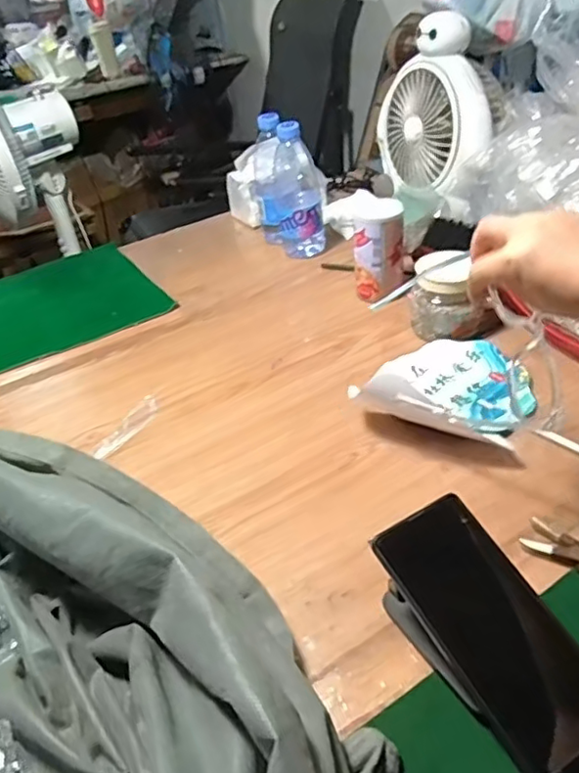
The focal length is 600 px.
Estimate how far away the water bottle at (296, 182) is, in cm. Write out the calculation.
Edge pixels: (285, 120), (308, 258)
Real size ≈ 20.9 cm
Size in the image = √((308 − 285)² + (258 − 120)²) = 140 px
Distance from the camera = focal length × real size / size in the image = 600 × 20.9 / 140 = 89.6 cm
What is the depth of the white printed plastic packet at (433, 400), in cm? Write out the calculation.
Edge pixels: (351, 387), (514, 432)
Real size ≈ 17.8 cm
Size in the image = √((514 − 351)² + (432 − 387)²) = 169 px
Distance from the camera = focal length × real size / size in the image = 600 × 17.8 / 169 = 63.2 cm
